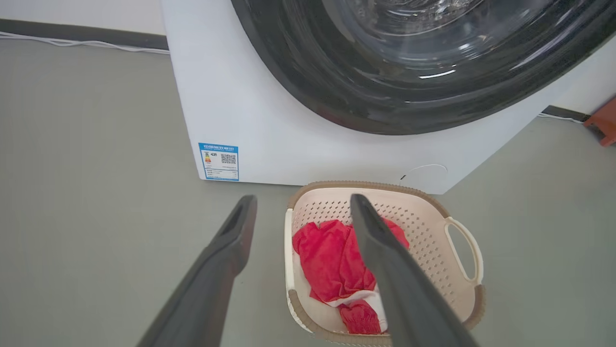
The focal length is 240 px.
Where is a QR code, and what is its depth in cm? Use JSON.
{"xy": [227, 158], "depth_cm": 49.1}
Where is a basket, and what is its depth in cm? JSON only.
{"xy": [403, 204], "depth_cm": 47.8}
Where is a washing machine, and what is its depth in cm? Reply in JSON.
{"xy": [375, 90], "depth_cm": 34.4}
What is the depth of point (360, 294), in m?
0.383
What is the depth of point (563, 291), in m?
0.584
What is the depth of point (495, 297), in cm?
53.6
